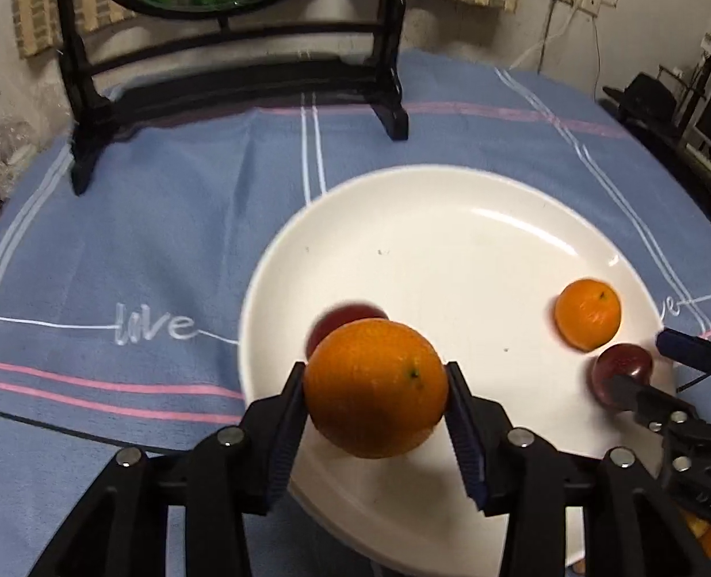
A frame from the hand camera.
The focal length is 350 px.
How far off is the surface at [482, 561] from whoever took this picture? -> 10.7 cm
Taking 9 cm as the threshold, is the surface at [286, 358] beyond it from the camera? Yes or no? -> yes
Estimate depth: the surface at [211, 107]. -> 32.2 cm
Less than 10 cm between the lens and the surface at [374, 205]? Yes or no? -> no
which one closer to camera, the surface at [262, 314] or the surface at [378, 92]? -> the surface at [262, 314]
what depth is the surface at [188, 317] at -> 18.4 cm
